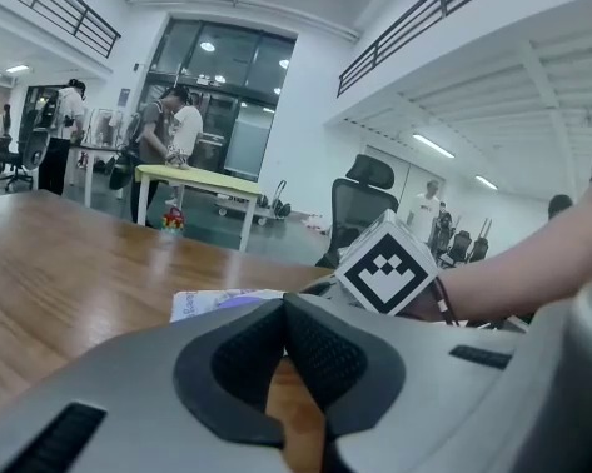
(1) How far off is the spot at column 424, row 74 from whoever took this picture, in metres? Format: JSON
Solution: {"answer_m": 1.276}
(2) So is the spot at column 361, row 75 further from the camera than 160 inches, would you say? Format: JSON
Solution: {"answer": false}
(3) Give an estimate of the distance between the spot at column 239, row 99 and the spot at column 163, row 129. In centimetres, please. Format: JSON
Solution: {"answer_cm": 288.8}
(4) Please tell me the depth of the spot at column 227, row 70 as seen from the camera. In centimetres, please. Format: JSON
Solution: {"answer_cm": 302.0}
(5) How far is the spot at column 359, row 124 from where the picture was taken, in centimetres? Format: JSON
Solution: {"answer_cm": 375.0}
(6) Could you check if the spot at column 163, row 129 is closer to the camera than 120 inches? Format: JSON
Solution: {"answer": true}
